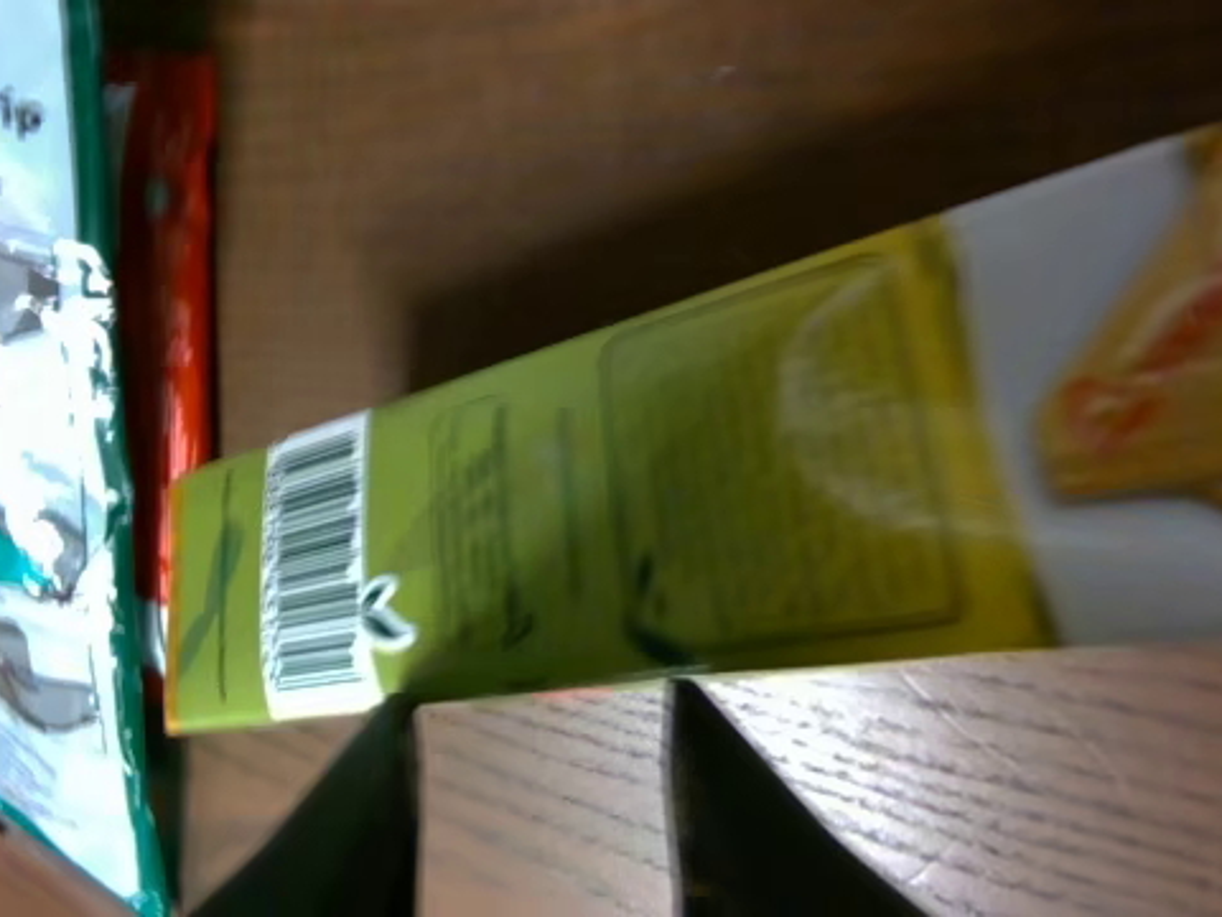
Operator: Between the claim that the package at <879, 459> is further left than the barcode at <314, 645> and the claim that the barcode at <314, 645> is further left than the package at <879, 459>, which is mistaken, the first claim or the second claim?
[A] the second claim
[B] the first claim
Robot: B
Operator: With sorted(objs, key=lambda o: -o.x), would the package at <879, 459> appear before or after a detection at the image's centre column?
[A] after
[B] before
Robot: B
